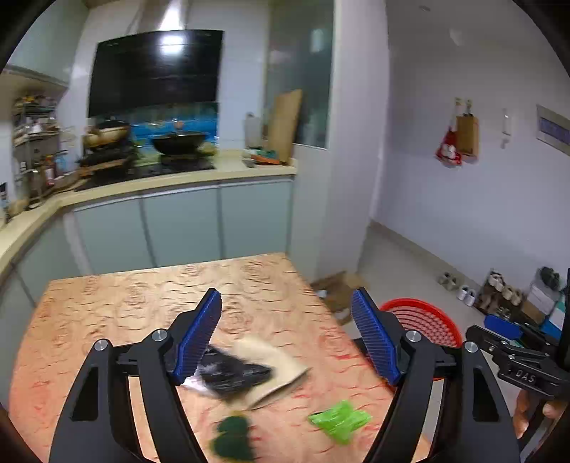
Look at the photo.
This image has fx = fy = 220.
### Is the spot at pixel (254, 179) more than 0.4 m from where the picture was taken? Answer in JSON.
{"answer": true}

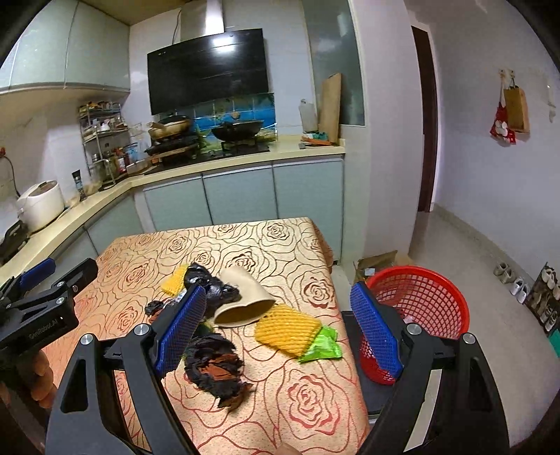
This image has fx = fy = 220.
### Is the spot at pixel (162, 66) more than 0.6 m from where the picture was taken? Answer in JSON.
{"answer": true}

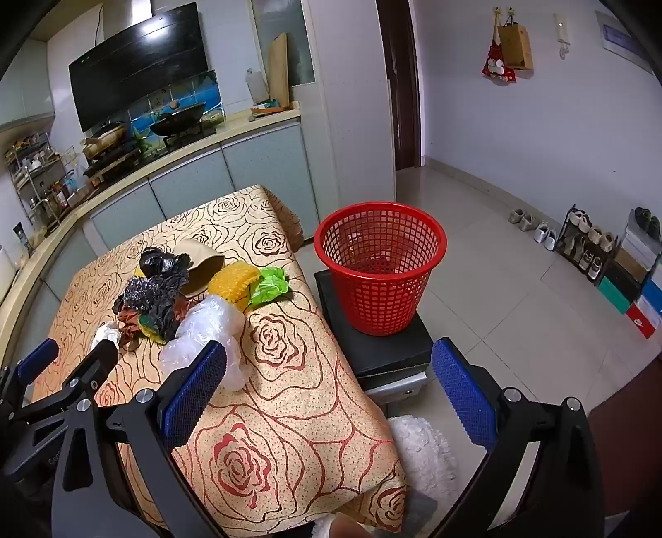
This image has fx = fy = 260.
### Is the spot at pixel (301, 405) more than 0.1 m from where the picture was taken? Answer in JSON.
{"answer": true}

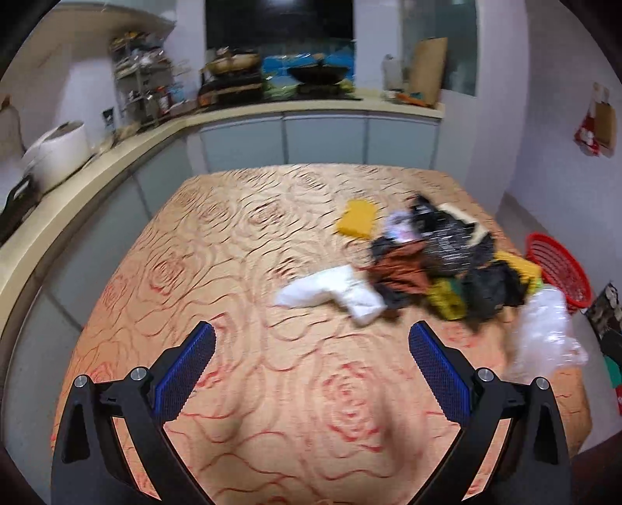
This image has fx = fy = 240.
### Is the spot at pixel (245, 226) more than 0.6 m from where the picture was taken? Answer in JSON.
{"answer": false}

